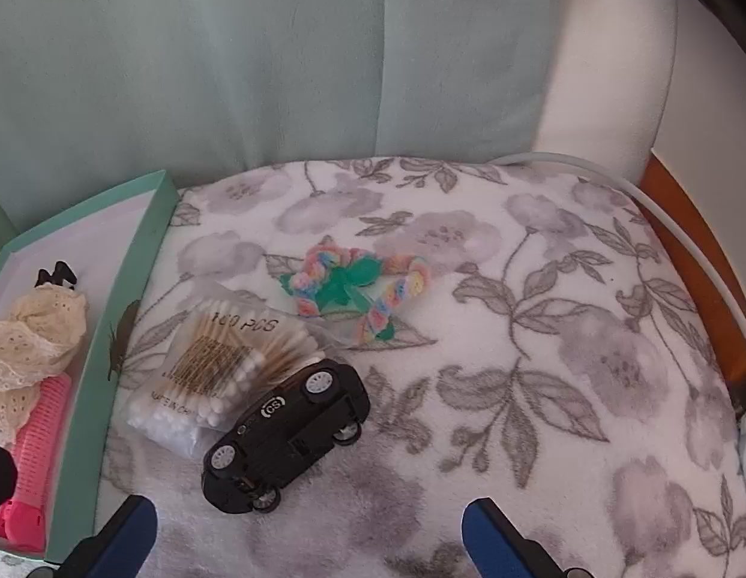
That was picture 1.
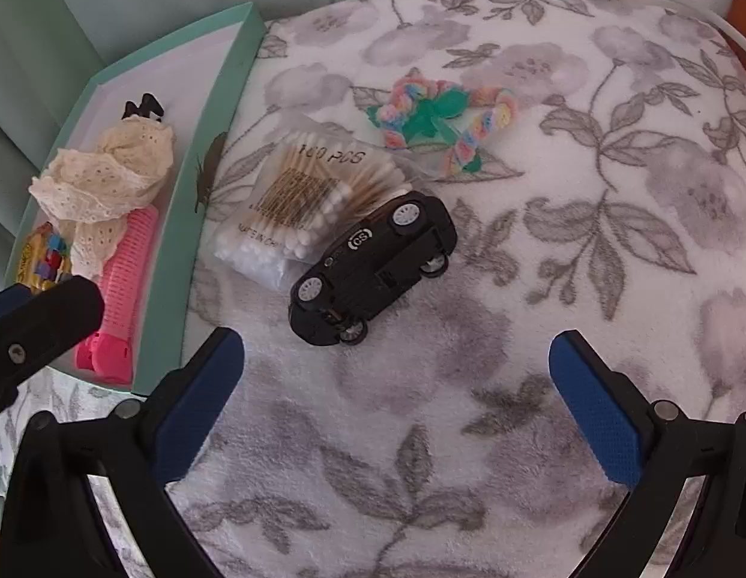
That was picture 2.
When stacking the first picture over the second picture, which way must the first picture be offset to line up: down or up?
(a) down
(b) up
(b)
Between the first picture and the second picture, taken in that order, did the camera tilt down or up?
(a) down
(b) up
(a)
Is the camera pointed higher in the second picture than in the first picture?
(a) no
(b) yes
(a)
